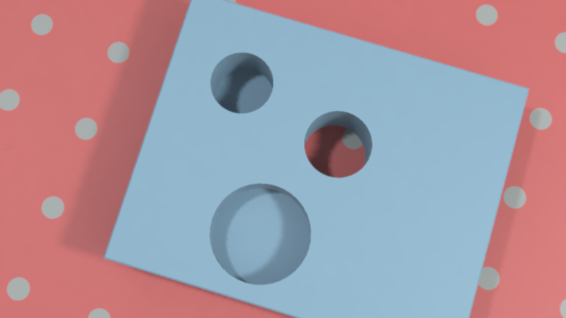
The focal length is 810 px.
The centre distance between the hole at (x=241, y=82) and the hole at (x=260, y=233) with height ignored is 0.053m.
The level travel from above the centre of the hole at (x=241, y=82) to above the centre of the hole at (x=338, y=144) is 0.040m.
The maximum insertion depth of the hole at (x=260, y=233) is 0.012m.
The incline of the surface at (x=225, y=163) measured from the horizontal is 0 deg.
